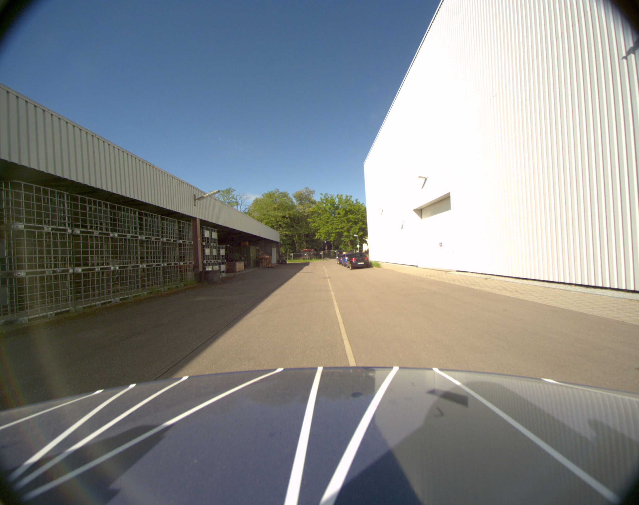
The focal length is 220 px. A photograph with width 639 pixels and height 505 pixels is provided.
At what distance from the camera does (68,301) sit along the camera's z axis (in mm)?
6346

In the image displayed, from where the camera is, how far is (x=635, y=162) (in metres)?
4.99

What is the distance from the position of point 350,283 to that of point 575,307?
8.26 meters

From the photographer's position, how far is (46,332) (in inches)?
211

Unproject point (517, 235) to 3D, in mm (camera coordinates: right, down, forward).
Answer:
(7103, -709, 8113)

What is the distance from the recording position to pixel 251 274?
66.6 ft

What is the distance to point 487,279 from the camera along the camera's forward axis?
371 inches

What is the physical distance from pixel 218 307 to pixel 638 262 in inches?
428

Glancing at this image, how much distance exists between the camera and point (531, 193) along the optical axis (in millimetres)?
7449

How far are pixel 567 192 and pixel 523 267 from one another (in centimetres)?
273

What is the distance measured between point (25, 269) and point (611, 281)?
1540 cm

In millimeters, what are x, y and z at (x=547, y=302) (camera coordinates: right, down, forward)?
(5748, 1210, 5677)

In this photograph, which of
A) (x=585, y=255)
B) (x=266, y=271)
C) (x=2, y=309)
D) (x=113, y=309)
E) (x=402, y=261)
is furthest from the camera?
(x=266, y=271)

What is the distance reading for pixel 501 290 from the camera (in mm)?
7453

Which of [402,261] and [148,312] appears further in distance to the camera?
[402,261]

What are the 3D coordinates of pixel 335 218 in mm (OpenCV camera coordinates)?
(3441, -8855, 53906)

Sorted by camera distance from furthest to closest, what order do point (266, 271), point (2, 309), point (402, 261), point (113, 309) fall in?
point (266, 271) > point (402, 261) > point (113, 309) > point (2, 309)

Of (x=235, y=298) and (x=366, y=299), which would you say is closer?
(x=366, y=299)

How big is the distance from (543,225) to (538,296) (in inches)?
96.8

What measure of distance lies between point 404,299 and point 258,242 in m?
35.3

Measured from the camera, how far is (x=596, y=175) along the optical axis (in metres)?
5.71

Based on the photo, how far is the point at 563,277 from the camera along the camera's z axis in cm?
661

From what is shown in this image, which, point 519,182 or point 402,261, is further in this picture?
point 402,261
